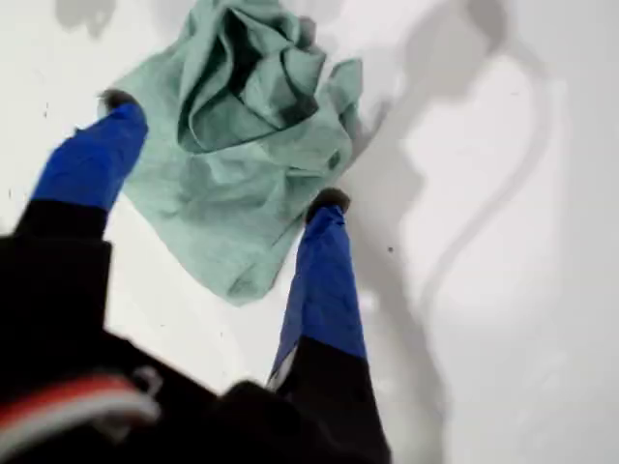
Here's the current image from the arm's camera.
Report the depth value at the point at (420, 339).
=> Approximately 12 inches
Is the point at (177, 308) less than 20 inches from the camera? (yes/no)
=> Yes
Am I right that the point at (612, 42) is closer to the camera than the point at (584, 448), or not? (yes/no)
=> Yes
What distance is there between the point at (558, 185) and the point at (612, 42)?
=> Approximately 3 inches
